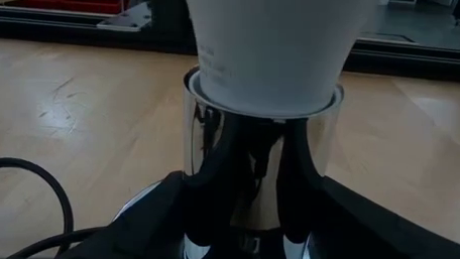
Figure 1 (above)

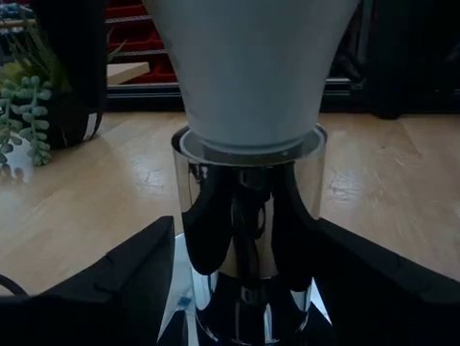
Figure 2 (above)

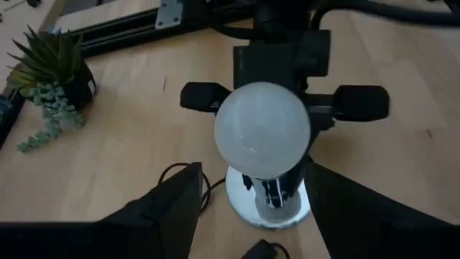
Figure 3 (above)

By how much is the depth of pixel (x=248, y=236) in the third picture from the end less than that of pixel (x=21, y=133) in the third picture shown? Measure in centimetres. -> 29.5 centimeters.
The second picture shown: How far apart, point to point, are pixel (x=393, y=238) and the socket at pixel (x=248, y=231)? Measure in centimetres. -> 11.3 centimeters.
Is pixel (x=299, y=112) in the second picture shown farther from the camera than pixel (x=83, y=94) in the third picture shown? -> No.
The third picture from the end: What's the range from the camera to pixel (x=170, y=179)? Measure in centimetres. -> 10.0 centimeters.
